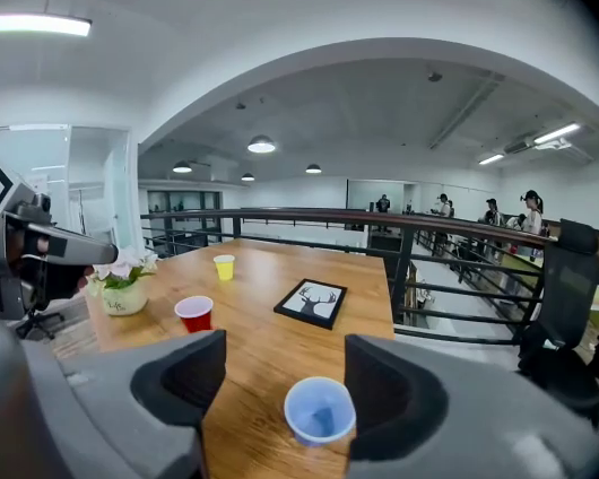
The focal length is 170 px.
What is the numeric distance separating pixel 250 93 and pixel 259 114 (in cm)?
78.4

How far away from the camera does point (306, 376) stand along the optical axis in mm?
239

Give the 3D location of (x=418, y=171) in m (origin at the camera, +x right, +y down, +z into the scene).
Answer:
(3.733, -2.145, 4.723)

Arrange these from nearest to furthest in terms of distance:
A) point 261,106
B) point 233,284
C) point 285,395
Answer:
1. point 285,395
2. point 233,284
3. point 261,106

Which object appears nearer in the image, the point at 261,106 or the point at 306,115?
the point at 261,106

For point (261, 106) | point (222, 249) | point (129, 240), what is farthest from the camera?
point (261, 106)

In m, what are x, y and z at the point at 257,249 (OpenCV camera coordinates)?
(-0.253, 0.056, 1.001)

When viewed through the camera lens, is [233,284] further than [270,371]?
Yes

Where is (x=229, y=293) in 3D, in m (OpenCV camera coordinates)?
(-0.216, 0.168, 0.491)

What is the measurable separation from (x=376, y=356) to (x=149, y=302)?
0.589 meters

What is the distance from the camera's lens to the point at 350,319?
402 millimetres

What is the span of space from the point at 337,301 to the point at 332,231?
6106mm

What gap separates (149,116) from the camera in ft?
5.697

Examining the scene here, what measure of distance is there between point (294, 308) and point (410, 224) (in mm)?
866

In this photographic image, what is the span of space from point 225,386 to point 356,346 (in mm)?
258

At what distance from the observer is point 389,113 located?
332.9 centimetres

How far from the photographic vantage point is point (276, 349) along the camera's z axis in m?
0.295

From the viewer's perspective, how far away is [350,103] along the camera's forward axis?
3156 millimetres

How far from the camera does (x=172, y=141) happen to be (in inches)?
145.45

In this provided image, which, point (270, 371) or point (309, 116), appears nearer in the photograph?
point (270, 371)

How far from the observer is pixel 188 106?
1402 millimetres

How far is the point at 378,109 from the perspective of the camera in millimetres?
3235

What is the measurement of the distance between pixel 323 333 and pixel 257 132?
16.964 ft
